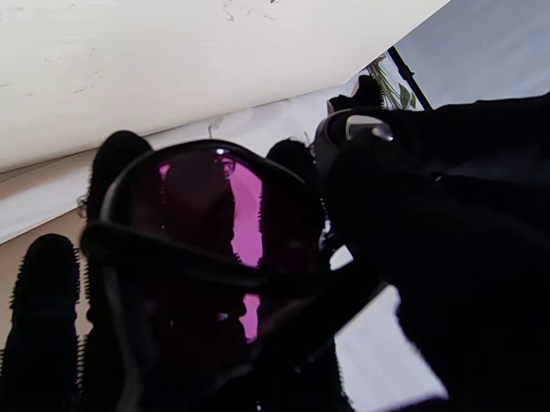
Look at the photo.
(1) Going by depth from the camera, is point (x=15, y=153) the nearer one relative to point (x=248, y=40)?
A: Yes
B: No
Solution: A
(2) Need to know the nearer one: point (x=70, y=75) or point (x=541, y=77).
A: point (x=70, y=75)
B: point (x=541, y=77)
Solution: A
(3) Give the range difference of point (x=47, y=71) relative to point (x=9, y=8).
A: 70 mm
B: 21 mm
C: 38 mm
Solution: A
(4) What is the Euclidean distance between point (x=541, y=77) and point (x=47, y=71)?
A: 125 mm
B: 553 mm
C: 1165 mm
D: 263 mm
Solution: C
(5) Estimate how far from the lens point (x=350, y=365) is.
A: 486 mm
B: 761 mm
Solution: A
